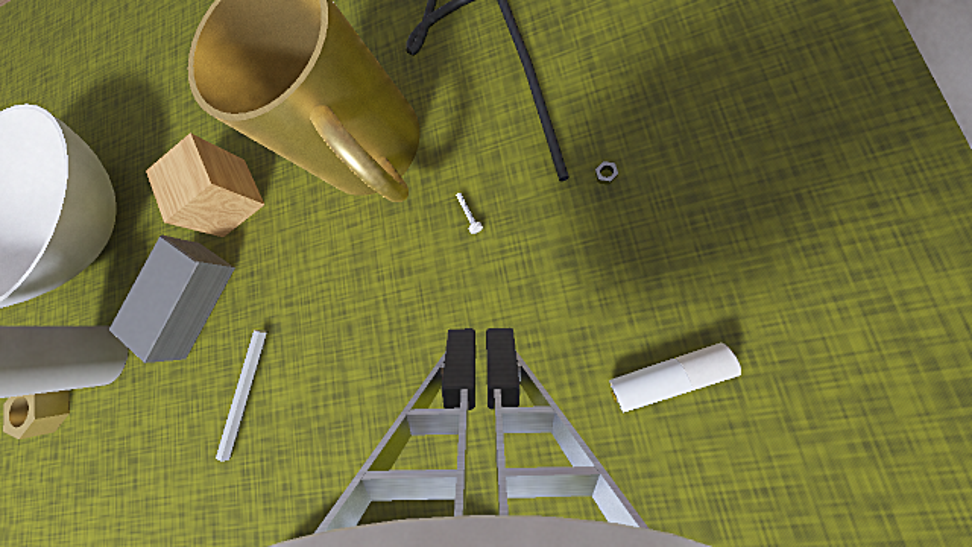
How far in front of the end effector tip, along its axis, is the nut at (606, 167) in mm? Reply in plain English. The nut at (606, 167): 94 mm.
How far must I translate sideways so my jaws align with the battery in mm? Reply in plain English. Probably 81 mm to the right.
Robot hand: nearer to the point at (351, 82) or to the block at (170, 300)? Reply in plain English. The point at (351, 82) is closer.
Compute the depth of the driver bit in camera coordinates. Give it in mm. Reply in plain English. The depth is 205 mm.
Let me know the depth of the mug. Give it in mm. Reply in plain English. 140 mm, roughly.
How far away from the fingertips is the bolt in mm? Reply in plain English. It's 87 mm.
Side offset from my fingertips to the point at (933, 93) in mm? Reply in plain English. Something like 195 mm to the right.
